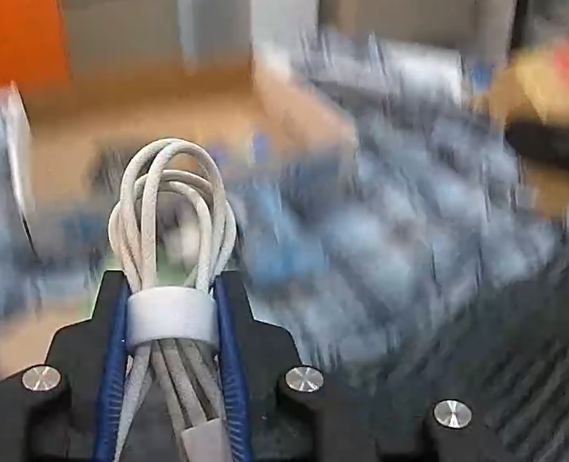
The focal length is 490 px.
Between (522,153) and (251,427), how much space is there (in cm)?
13.9

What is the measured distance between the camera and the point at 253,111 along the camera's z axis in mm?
465

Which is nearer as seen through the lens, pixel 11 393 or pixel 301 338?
pixel 11 393

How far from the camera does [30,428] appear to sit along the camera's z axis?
0.208 feet

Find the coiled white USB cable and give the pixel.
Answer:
[171,338]

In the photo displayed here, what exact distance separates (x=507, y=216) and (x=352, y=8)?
1.336 metres

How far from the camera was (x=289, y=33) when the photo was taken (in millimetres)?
1439

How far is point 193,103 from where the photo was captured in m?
0.466

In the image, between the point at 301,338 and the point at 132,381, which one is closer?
the point at 132,381

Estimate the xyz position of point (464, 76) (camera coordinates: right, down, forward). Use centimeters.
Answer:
(23.7, -18.5, 57.5)

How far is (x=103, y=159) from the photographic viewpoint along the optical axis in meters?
0.341

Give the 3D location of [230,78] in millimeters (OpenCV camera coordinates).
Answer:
(-52, -153, 473)

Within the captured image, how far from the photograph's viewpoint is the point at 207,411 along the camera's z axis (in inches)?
3.97

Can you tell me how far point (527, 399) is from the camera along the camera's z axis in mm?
223

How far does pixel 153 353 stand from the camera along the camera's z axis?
10.5cm

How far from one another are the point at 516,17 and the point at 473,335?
2.083 m

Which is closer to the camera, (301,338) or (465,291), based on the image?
(301,338)

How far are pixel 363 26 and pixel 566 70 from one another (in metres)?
1.526
